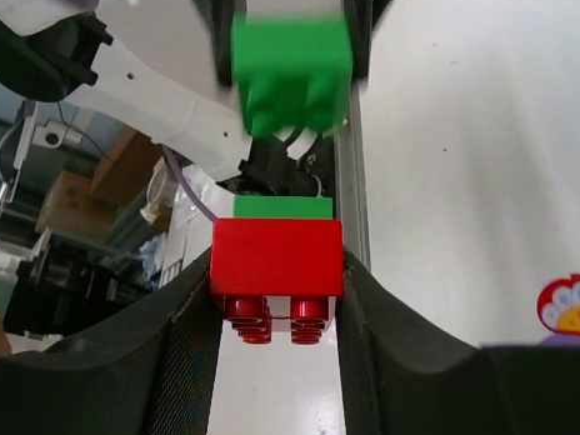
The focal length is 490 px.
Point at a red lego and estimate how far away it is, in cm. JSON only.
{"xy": [275, 266], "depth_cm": 11.6}
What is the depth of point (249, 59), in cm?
12.8
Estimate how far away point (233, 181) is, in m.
0.581
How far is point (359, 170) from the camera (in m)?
0.636
